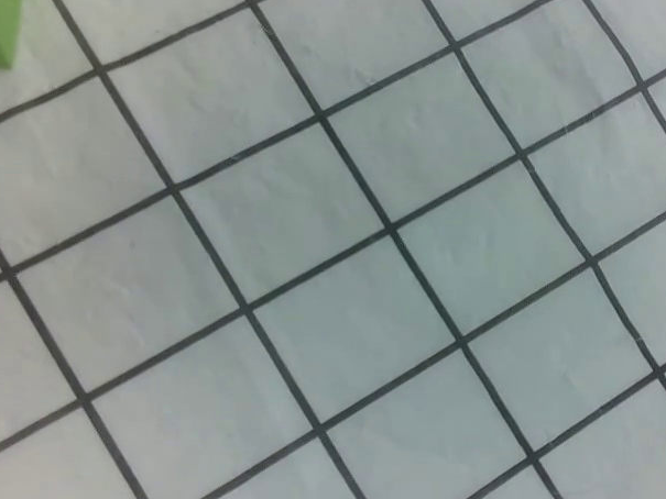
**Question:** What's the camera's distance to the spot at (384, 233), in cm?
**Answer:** Approximately 30.0 cm.

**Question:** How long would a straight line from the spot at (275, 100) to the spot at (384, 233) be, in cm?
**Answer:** roughly 5.2 cm

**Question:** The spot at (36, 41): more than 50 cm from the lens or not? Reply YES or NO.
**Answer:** NO

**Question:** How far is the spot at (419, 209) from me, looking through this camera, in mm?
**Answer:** 303 mm, roughly.

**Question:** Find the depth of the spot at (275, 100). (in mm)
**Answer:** Around 306 mm.

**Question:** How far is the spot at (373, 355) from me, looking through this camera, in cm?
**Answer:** Somewhere near 29.1 cm.

